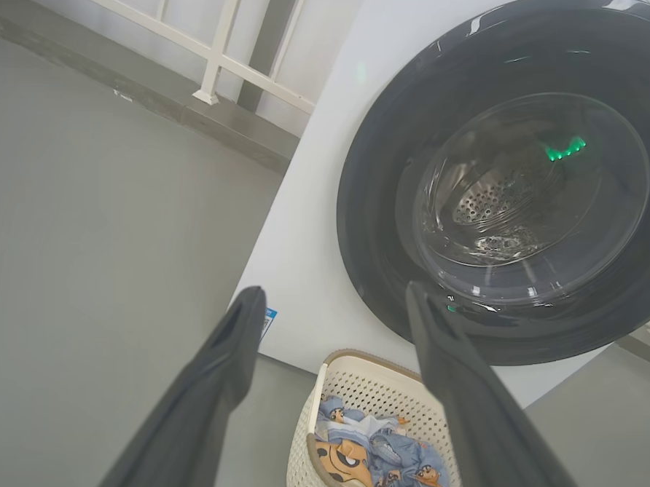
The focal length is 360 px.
Q: Where along the depth axis is point (25, 51), counting from the camera?
A: Approximately 1.109 metres.
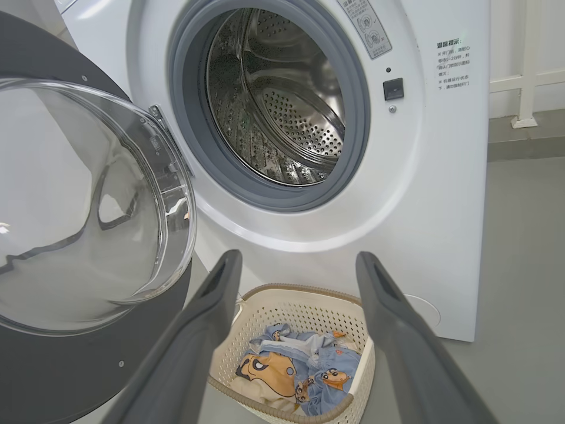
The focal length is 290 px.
Q: Where along the depth axis is point (464, 115), counting from the camera?
A: Approximately 0.298 metres.
